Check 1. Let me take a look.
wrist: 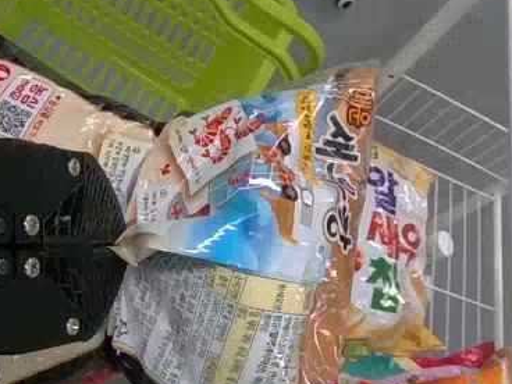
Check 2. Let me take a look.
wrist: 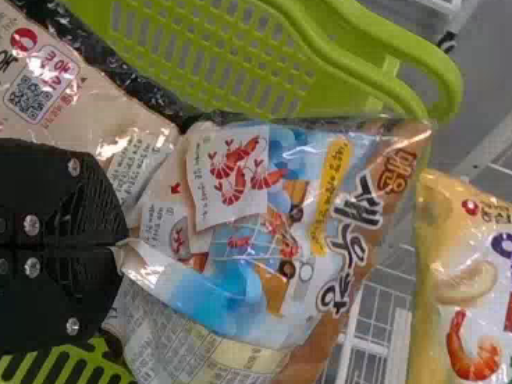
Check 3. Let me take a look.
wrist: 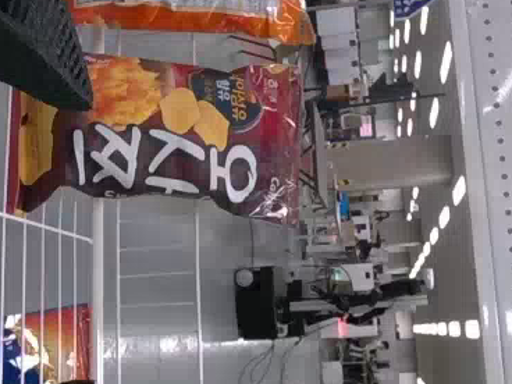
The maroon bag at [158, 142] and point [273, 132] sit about 4.3 inches from each other.
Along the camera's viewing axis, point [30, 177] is 16.8 inches out.
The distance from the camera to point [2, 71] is 5.8 inches.
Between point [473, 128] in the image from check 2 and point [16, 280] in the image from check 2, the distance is 59.1 inches.
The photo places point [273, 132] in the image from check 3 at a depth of 19.7 inches.
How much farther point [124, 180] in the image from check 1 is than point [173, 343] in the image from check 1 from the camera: 1.3 inches.
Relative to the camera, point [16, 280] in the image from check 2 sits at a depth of 5.1 inches.
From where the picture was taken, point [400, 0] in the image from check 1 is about 70.4 inches away.
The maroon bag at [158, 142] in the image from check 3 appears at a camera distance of 17.5 inches.
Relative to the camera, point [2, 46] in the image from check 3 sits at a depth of 5.3 inches.
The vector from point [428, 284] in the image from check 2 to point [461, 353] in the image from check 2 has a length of 2.4 inches.
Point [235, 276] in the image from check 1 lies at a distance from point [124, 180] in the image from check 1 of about 2.5 inches.
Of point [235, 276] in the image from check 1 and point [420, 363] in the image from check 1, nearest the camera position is point [235, 276] in the image from check 1.
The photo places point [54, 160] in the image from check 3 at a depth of 16.7 inches.
